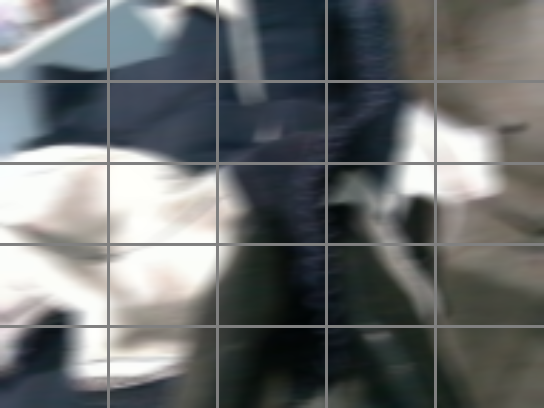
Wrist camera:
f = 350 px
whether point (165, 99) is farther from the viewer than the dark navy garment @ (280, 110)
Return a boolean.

true

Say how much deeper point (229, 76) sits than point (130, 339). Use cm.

7.6 cm

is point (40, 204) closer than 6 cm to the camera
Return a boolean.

false

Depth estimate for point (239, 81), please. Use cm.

17.4 cm

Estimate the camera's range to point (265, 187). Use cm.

9.5 cm

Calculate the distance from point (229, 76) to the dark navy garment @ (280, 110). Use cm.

3.6 cm

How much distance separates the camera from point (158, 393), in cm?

9.3 cm

